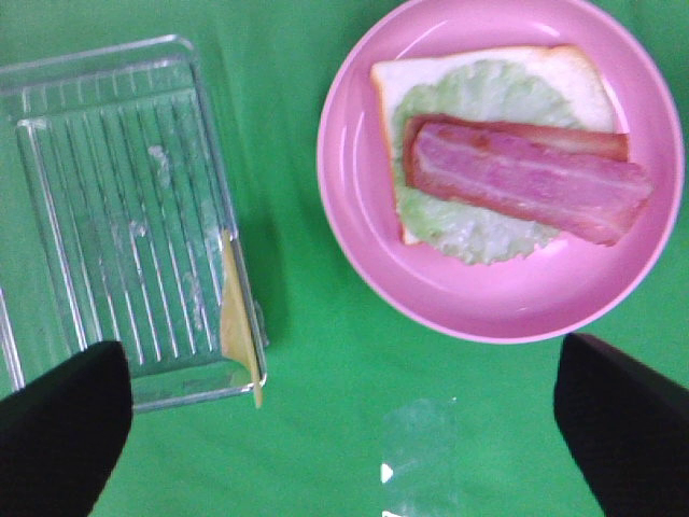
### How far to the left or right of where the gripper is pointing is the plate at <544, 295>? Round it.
Right: 0.13 m

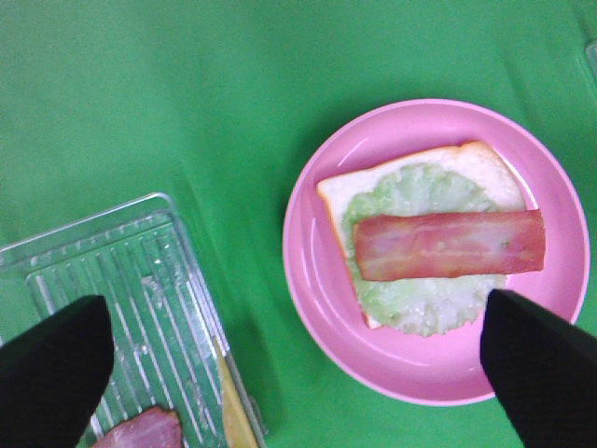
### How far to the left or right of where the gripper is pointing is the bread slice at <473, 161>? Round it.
Right: 0.13 m

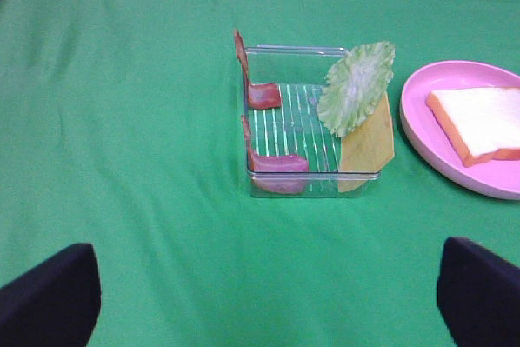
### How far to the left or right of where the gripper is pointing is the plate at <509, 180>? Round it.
Right: 0.27 m

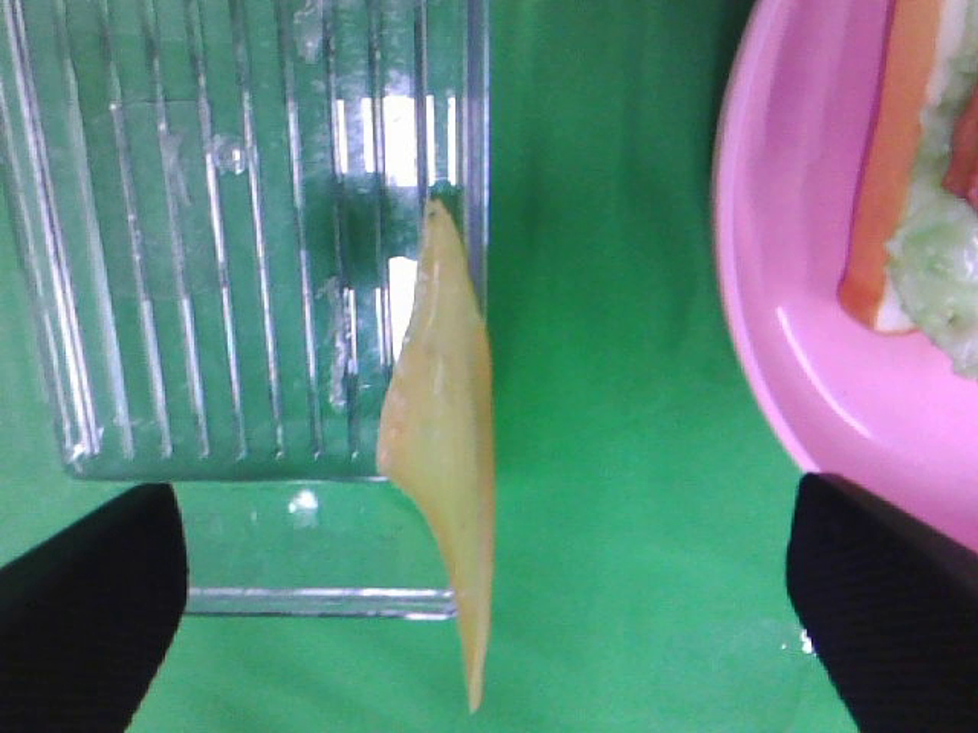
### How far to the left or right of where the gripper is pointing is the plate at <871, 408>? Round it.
Right: 0.10 m

